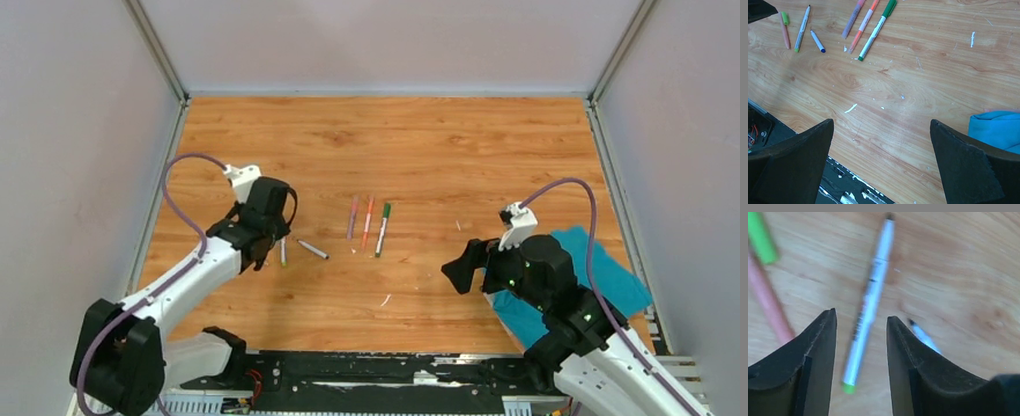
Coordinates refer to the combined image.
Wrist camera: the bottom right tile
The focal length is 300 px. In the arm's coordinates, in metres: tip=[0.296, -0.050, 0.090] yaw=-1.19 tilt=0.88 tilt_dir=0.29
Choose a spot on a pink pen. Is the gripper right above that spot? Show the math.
Pink pen: at (752, 268)
Spot straight below the gripper: (850, 307)
Offset right in the picture ≈ -0.070 m
Offset up in the picture ≈ 0.027 m
Picture right, in the arm's axes = (cos(yaw), sin(yaw)) = (cos(-1.19), sin(-1.19)) = (0.372, -0.928)
Picture up, in the arm's axes = (-sin(yaw), cos(yaw)) = (0.928, 0.372)
Move = offset right × picture right + offset up × picture up = -0.070 × (0.372, -0.928) + 0.027 × (0.928, 0.372) = (-0.001, 0.075) m
New position = tip + move = (0.296, -0.050) + (-0.001, 0.075) = (0.295, 0.025) m
Length of the move = √((-0.001)² + 0.075²) = 0.075 m
Lined up (within 0.02 m)? 0.075 ≥ 0.02, so no
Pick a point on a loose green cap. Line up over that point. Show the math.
Loose green cap: at (757, 233)
Spot straight below the gripper: (850, 307)
Offset right in the picture ≈ -0.066 m
Offset up in the picture ≈ 0.050 m
Picture right, in the arm's axes = (cos(yaw), sin(yaw)) = (cos(-1.19), sin(-1.19)) = (0.372, -0.928)
Picture up, in the arm's axes = (-sin(yaw), cos(yaw)) = (0.928, 0.372)
Move = offset right × picture right + offset up × picture up = -0.066 × (0.372, -0.928) + 0.050 × (0.928, 0.372) = (0.022, 0.080) m
New position = tip + move = (0.296, -0.050) + (0.022, 0.080) = (0.318, 0.030) m
Length of the move = √(0.022² + 0.080²) = 0.083 m
Lined up to begin with (within 0.02 m)? 0.083 ≥ 0.02, so no
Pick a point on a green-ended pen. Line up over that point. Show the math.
Green-ended pen: at (869, 299)
Spot straight below the gripper: (850, 307)
Offset right in the picture ≈ 0.012 m
Offset up in the picture ≈ 0.007 m
Picture right, in the arm's axes = (cos(yaw), sin(yaw)) = (cos(-1.19), sin(-1.19)) = (0.372, -0.928)
Picture up, in the arm's axes = (-sin(yaw), cos(yaw)) = (0.928, 0.372)
Move = offset right × picture right + offset up × picture up = 0.012 × (0.372, -0.928) + 0.007 × (0.928, 0.372) = (0.011, -0.009) m
New position = tip + move = (0.296, -0.050) + (0.011, -0.009) = (0.307, -0.059) m
Length of the move = √(0.011² + (-0.009)²) = 0.014 m
Lined up to begin with (within 0.02 m)? 0.014 < 0.02, so yes
